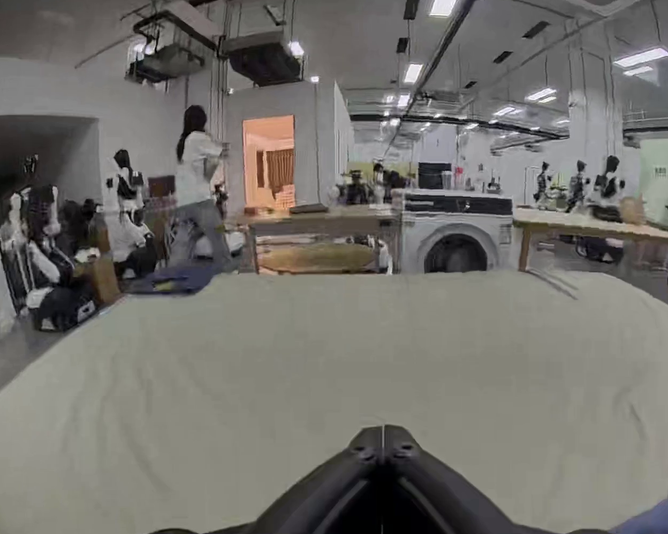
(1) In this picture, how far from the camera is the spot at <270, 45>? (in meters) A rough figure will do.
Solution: 4.28 m
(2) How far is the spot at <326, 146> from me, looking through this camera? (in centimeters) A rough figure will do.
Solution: 616 cm
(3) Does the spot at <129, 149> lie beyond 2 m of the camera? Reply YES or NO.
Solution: YES
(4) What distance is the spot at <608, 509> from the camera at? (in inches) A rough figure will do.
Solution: 7 in
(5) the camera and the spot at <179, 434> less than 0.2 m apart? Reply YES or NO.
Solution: NO
